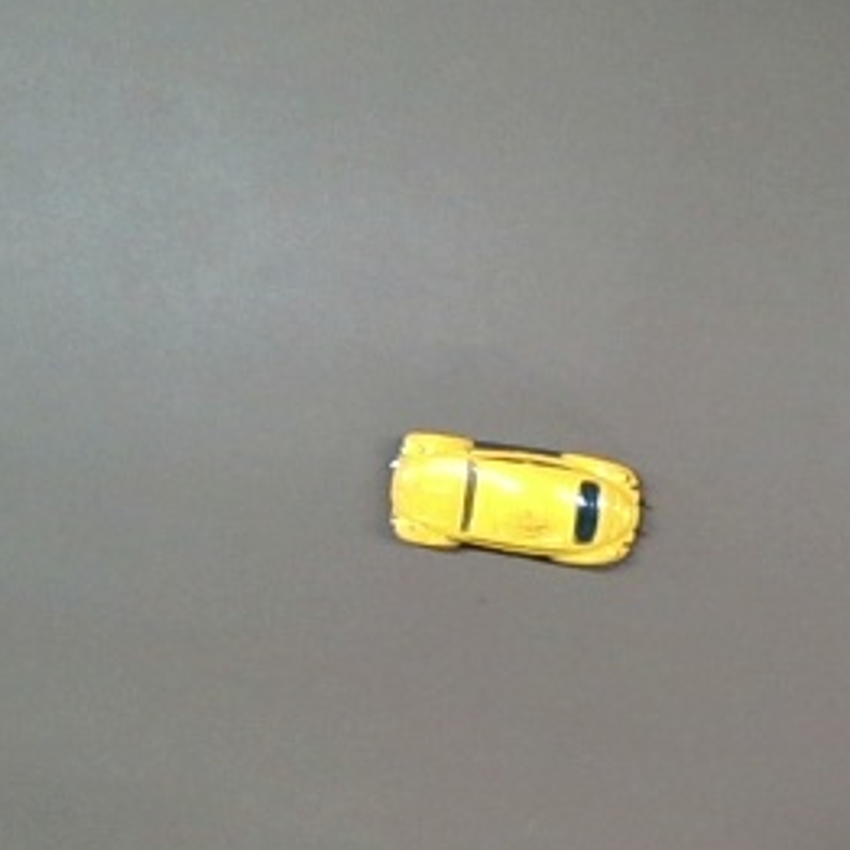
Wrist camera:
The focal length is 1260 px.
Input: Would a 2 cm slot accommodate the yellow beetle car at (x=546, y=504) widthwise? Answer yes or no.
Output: no
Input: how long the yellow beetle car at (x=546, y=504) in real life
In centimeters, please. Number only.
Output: 10.4
